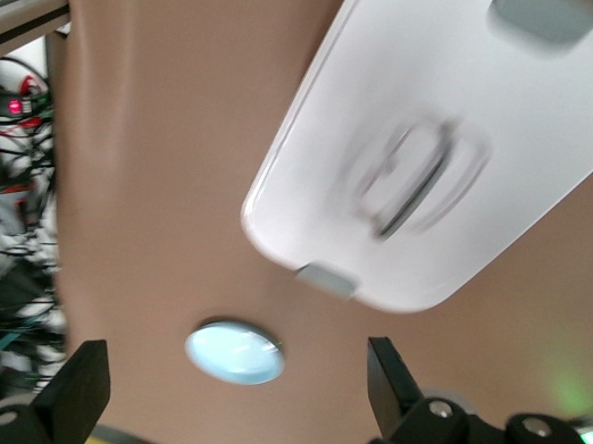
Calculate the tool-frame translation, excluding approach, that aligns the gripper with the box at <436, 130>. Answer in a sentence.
Shift 0.149 meters to the right and 0.083 meters up.
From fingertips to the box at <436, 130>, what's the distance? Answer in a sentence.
I'd put it at 0.262 meters.
